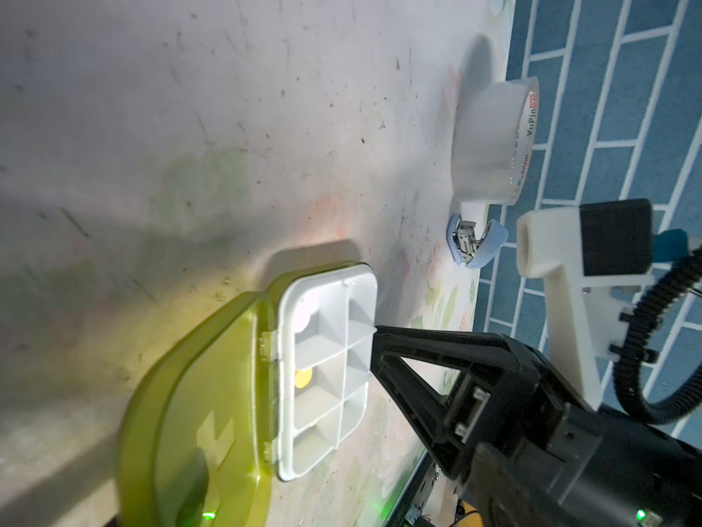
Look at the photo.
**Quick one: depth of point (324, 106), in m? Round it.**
I'd say 0.13 m.

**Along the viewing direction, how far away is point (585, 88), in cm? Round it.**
Estimated at 36 cm.

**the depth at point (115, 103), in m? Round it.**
Estimated at 0.07 m.

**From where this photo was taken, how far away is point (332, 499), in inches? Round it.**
About 8 in.

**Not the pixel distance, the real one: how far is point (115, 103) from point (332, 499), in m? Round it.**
About 0.23 m.

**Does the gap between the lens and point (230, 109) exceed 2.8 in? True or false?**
True

